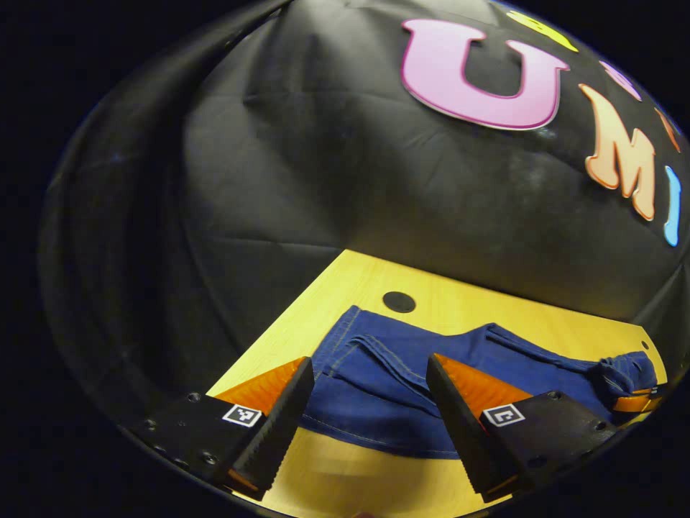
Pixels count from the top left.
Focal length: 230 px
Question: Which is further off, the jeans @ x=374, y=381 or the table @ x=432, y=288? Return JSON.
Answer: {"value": "table"}

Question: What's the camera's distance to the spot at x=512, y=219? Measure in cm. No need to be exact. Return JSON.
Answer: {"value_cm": 33}

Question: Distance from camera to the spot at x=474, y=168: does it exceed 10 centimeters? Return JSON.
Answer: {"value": true}

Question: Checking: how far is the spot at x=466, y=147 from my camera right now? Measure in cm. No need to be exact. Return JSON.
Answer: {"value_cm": 31}

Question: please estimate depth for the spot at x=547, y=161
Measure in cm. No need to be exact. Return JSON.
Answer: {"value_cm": 25}

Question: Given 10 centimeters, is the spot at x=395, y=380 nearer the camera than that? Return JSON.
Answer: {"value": false}

